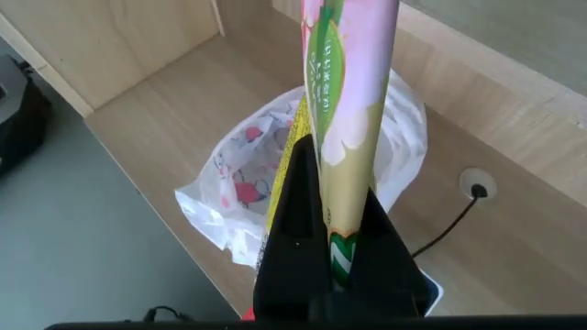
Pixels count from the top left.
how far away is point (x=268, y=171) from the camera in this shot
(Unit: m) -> It's roughly 0.495 m from the lens.
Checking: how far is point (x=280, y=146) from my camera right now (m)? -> Point (x=280, y=146) sits about 0.494 m away.
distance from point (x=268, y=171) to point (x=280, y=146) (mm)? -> ~47 mm
